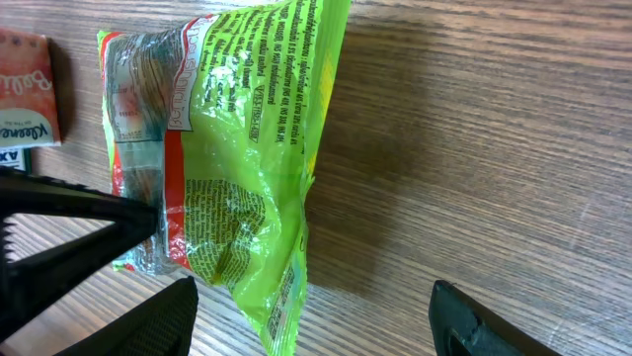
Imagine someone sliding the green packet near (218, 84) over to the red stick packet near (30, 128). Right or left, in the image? left
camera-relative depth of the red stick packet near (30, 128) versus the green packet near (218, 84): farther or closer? farther
